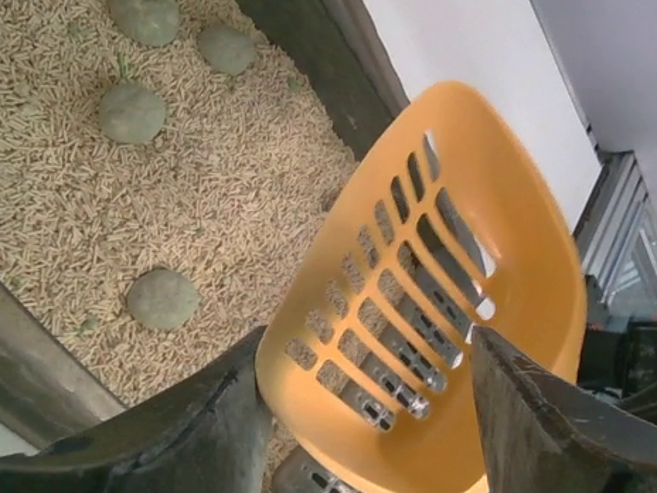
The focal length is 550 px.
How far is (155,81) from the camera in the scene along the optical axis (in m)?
0.312

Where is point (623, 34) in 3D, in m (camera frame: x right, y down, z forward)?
(0.348, -0.251, 0.627)

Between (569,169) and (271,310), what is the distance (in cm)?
44.3

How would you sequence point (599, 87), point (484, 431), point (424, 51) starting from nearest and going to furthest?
point (484, 431) → point (424, 51) → point (599, 87)

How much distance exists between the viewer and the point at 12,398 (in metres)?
0.220

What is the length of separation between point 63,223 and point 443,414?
0.201 m

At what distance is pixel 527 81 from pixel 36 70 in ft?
1.519

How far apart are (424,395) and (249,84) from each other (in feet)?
0.751

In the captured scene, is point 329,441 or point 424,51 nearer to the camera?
point 329,441

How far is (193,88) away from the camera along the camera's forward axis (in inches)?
12.76

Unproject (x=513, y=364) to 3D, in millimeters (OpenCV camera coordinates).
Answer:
(37, 24, 108)

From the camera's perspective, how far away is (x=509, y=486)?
0.100 m

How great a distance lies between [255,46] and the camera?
34.6 cm

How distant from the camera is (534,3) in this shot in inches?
23.58

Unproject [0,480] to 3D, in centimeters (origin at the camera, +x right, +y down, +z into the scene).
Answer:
(-2.6, 1.9, 4.6)

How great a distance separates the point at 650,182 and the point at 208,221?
0.677 metres

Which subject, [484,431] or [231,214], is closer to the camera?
[484,431]

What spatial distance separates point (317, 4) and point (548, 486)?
0.988 ft

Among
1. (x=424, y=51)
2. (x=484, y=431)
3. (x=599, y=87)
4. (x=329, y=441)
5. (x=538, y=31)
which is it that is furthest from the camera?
(x=599, y=87)

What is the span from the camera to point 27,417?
224 millimetres

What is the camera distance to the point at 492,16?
530 mm

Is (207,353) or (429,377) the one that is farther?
(207,353)

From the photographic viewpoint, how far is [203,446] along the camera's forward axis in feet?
0.296
